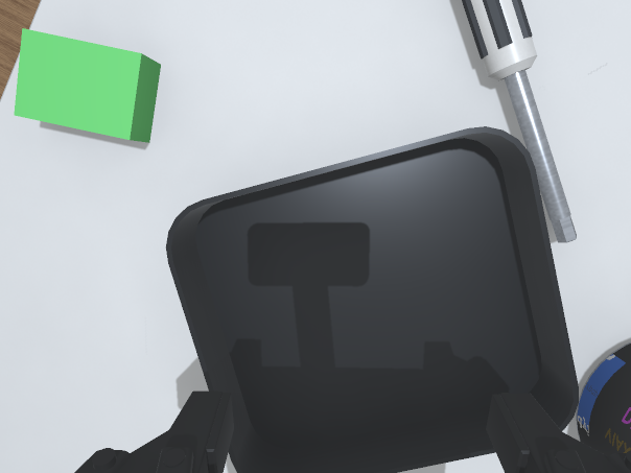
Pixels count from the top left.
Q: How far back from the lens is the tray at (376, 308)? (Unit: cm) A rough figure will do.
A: 19 cm.
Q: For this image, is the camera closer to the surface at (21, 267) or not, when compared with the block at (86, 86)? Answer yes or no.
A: No.
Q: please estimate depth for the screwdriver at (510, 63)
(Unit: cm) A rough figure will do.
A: 16 cm.
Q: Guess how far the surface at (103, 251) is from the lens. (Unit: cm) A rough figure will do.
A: 20 cm.
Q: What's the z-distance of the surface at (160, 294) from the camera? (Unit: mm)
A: 201 mm.
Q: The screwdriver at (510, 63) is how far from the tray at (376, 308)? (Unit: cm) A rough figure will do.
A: 11 cm.
